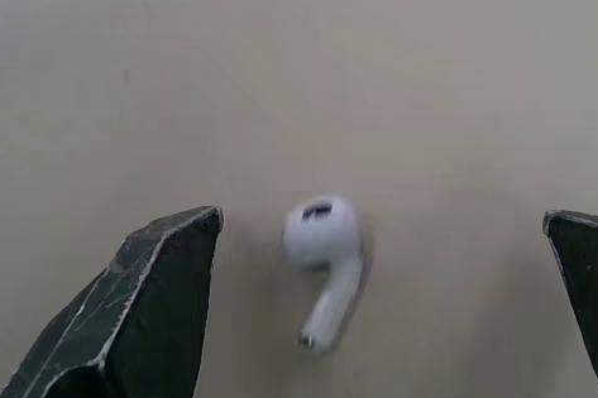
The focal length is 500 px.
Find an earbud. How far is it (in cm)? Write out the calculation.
Position in the image: (323, 260)
Edge pixels: (315, 200), (340, 333)
Apparent span = √((340 − 315)² + (333 − 200)²) = 135 px
Real span ≈ 2.8 cm
Distance = focal length × real span ÷ apparent span = 500 × 2.8 ÷ 135 = 10.4 cm
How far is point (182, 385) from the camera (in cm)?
7.5
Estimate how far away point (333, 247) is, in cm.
10.1
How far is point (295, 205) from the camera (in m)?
0.107
